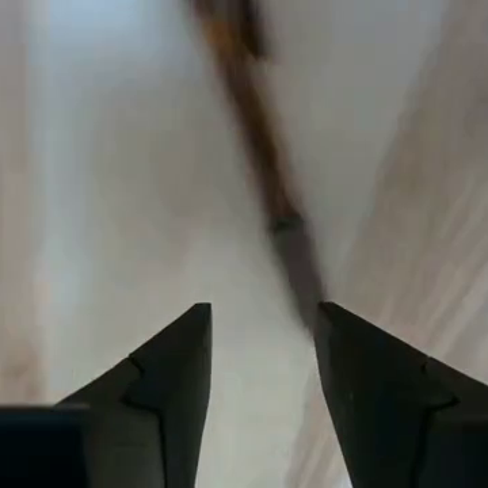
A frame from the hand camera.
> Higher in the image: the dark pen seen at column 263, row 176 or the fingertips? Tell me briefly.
In the image, the dark pen seen at column 263, row 176 appears higher than the fingertips.
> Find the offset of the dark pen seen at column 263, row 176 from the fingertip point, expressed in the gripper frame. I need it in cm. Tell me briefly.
0.1cm to the left, 3.4cm up and 1.8cm forward in the gripper frame.
